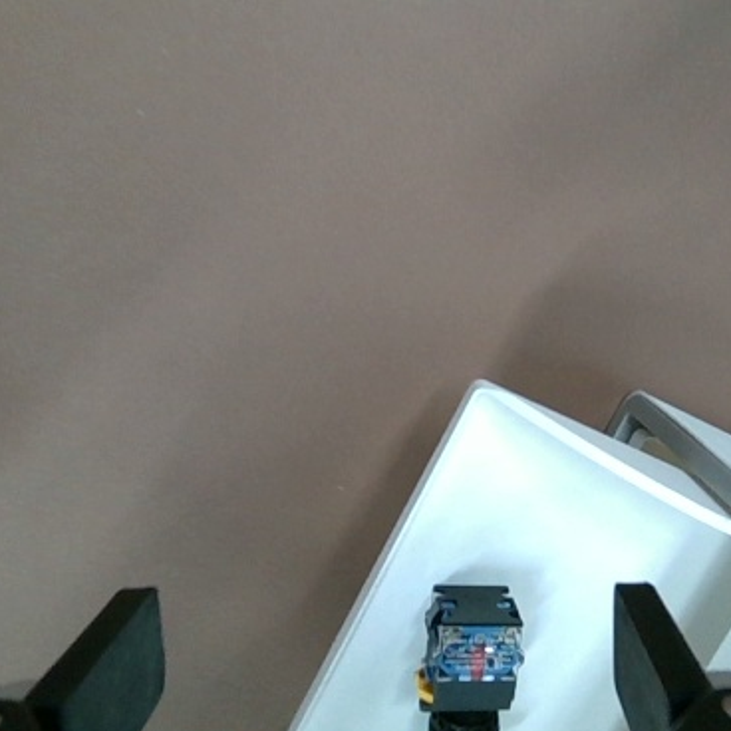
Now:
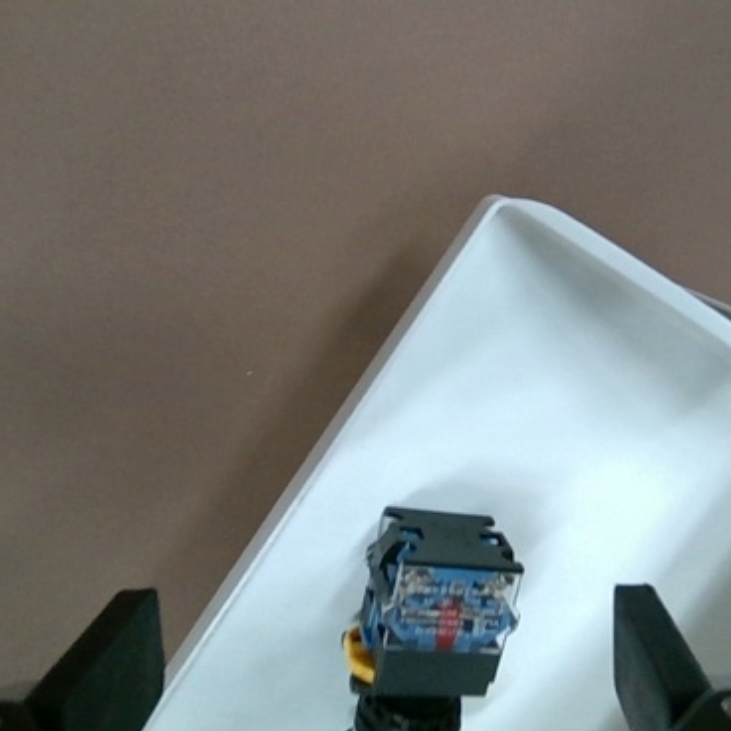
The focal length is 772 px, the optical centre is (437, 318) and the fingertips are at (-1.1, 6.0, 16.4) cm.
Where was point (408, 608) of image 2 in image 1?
[450, 653]
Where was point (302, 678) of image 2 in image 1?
[393, 705]
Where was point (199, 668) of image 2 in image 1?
[323, 703]
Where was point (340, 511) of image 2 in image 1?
[404, 591]
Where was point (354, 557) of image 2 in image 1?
[416, 620]
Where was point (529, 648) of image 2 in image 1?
[547, 676]
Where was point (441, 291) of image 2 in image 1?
[449, 448]
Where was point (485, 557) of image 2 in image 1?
[498, 616]
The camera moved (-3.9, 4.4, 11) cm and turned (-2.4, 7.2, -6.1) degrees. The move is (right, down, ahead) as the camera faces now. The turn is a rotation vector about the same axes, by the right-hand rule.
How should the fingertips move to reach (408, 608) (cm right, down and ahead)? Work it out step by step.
Match in image 1: (450, 653)
Lens distortion: small
Without the rotation = (450, 653) rotated by (2.4, -7.2, 6.1) degrees = (320, 612)
Disparity in x = 320 − 408 = -88 px
Pixels from centre = 320 − 437 = -117 px
Depth = (focal length × move right − pixels from centre × move ahead) / disparity = (772 × (-3.9) − (-117) × 11) / (-88) = (-3010.8 − (-1287)) / (-88) = -1723.8 / (-88) = 19.6 cm
Right of the camera = (x − centre x) × depth / focal length = (408 − 437) × 19.6 / 772 = -0.7 cm
Down from the camera = (y − centre y) × depth / focal length = (608 − 318) × 19.6 / 772 = 7.4 cm
Offset = (right, down, depth) − fingertips = (-0.7, 7.4, 19.6) − (-1.1, 6.0, 16.4) = (0.4, 1.4, 3.2) cm
If I closed now, would that point be between the fingertips? no
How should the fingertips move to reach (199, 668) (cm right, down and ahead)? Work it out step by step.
Match in image 1: (323, 703)
Lens distortion: small, but there's too little parallax to triangulate reliably
Depth by eye ≈ 20.4 cm
Right of the camera = (x − centre x) × depth / focal length = (199 − 437) × 20.4 / 772 = -6.3 cm
Down from the camera = (y − centre y) × depth / focal length = (668 − 318) × 20.4 / 772 = 9.2 cm
Offset = (right, down, depth) − fingertips = (-6.3, 9.2, 20.4) − (-1.1, 6.0, 16.4) = (-5.2, 3.2, 4.0) cm
If I closed now, would that point be between the fingertips? no
